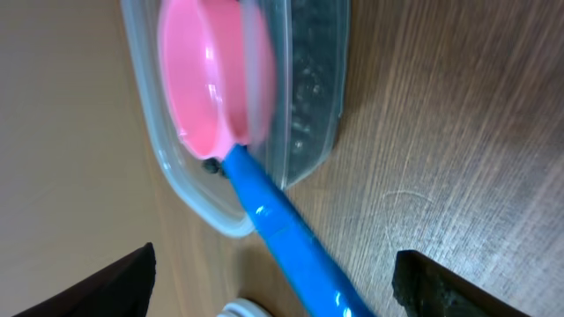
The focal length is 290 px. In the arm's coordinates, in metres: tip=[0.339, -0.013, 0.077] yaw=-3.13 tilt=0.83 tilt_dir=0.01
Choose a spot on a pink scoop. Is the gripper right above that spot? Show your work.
Pink scoop: pixel (198, 67)
Going straight down, the gripper lands at: (281, 261)
Gap right in the image ≈ -0.093 m
Gap up in the image ≈ 0.052 m
Image right, in the arm's axes = (cos(yaw), sin(yaw)) = (cos(-3.13), sin(-3.13)) = (-1.000, -0.012)
Image up, in the arm's axes = (-sin(yaw), cos(yaw)) = (0.012, -1.000)
Move = gap right · image right + gap up · image up = -0.093 · (-1.000, -0.012) + 0.052 · (0.012, -1.000) = (0.094, -0.051) m
Target = tip + move = (0.339, -0.013) + (0.094, -0.051) = (0.433, -0.064) m
Length of the move = √(0.094² + (-0.051)²) = 0.107 m
Lined up (within 0.02 m)? 0.107 ≥ 0.02, so no
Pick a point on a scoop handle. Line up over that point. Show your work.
Scoop handle: pixel (322, 285)
Going straight down, the gripper lands at: (281, 261)
Gap right in the image ≈ 0.018 m
Gap up in the image ≈ 0.004 m
Image right, in the arm's axes = (cos(yaw), sin(yaw)) = (cos(-3.13), sin(-3.13)) = (-1.000, -0.012)
Image up, in the arm's axes = (-sin(yaw), cos(yaw)) = (0.012, -1.000)
Move = gap right · image right + gap up · image up = 0.018 · (-1.000, -0.012) + 0.004 · (0.012, -1.000) = (-0.018, -0.004) m
Target = tip + move = (0.339, -0.013) + (-0.018, -0.004) = (0.321, -0.017) m
Length of the move = √((-0.018)² + (-0.004)²) = 0.018 m
Lined up already (within 0.02 m)? 0.018 < 0.02, so yes
